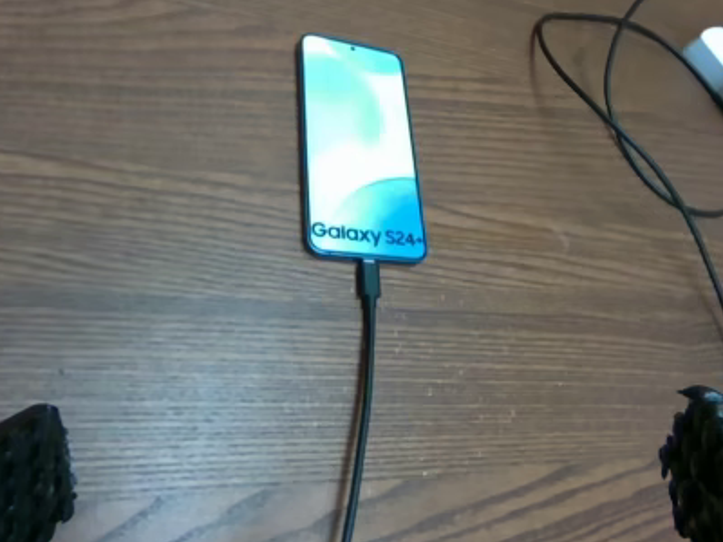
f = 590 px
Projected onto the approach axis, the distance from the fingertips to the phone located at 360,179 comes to 26.3 centimetres.
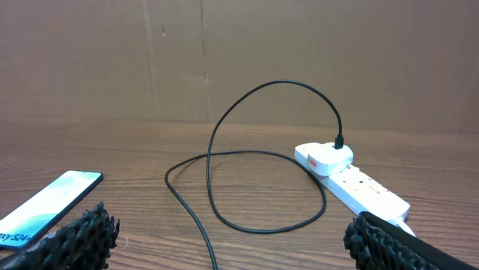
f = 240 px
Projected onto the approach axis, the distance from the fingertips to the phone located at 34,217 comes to 18.5 centimetres.
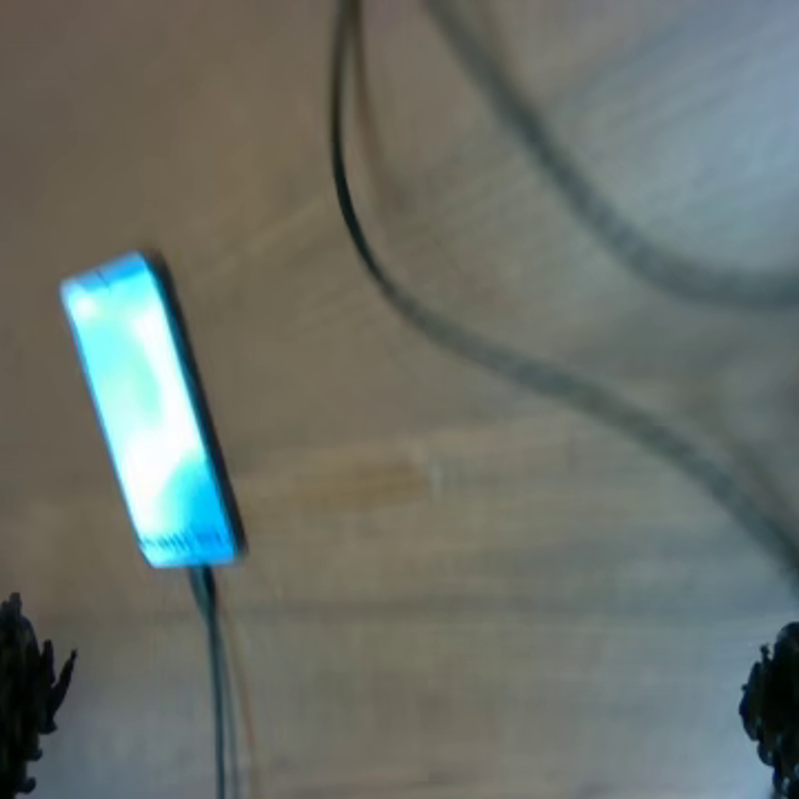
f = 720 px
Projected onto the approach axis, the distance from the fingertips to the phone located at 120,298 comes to 28.1 centimetres.
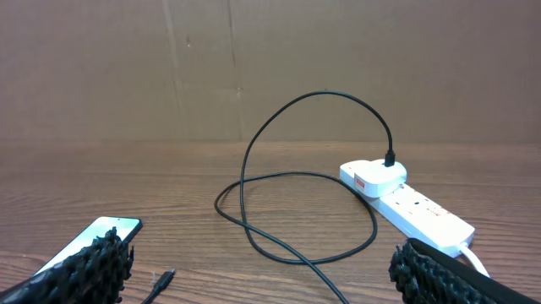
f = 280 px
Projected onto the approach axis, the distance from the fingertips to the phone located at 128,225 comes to 23.2 centimetres.
